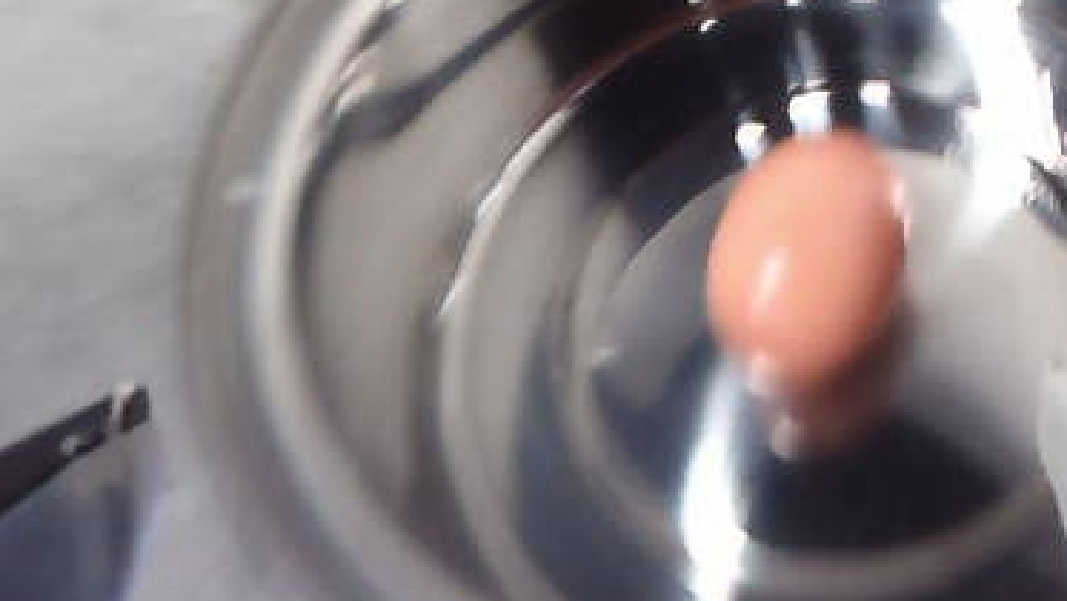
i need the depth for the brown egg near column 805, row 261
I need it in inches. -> Approximately 10.8 in
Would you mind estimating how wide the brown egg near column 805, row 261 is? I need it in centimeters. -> Approximately 4.2 cm
